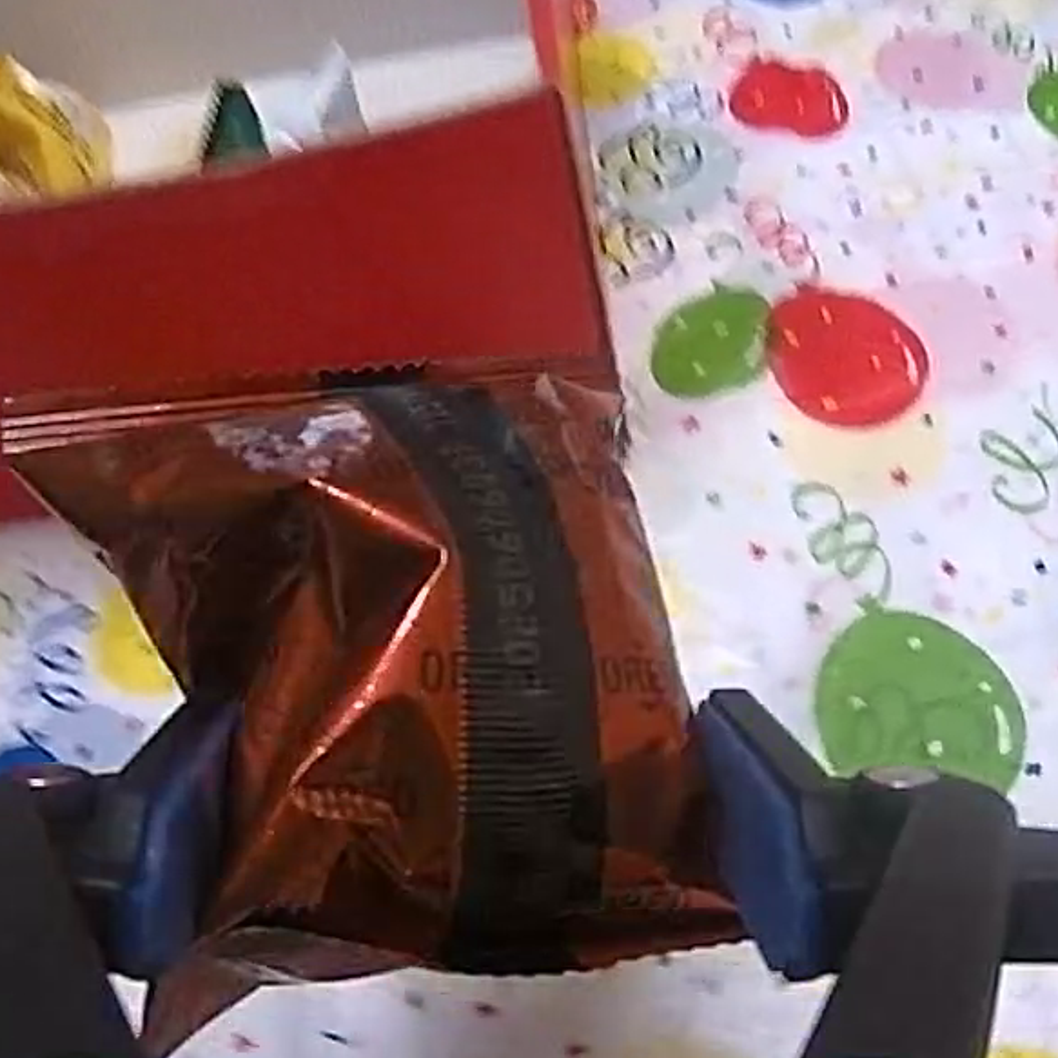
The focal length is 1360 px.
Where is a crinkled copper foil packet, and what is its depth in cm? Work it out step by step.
Position in the image: (394, 621)
Endpoints: (313, 389), (427, 967)
Size in the image = √((427 − 313)² + (967 − 389)²) = 589 px
Physical size ≈ 6.0 cm
Distance from the camera = focal length × physical size / size in the image = 1360 × 6.0 / 589 = 13.9 cm
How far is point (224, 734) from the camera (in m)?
0.124
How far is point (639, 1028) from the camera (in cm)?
23.0
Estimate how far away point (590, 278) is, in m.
0.289
